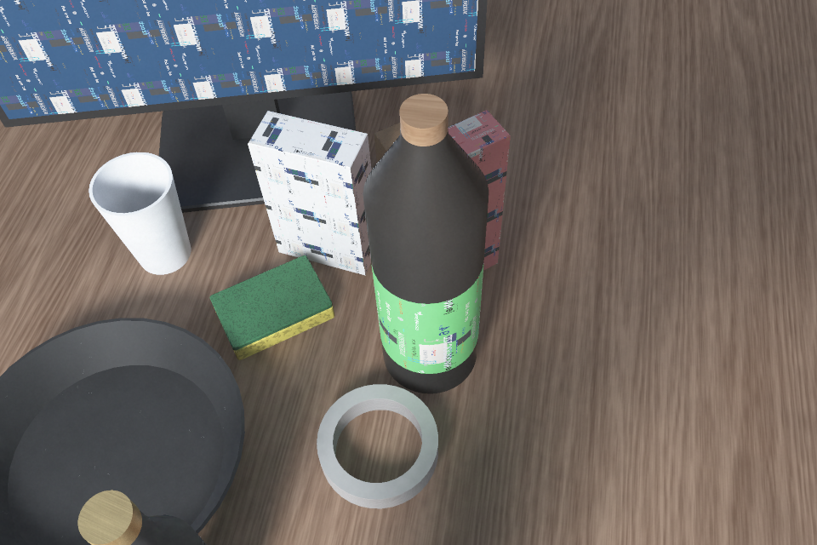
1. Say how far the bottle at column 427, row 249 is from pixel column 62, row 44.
About 44.8 centimetres.
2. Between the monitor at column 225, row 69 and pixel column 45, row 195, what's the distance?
Looks like 25.4 centimetres.
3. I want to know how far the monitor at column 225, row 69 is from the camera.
The camera is 81.0 centimetres from the monitor at column 225, row 69.
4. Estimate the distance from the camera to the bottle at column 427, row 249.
The depth is 54.9 centimetres.
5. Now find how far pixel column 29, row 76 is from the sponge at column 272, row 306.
It comes to 33.0 centimetres.
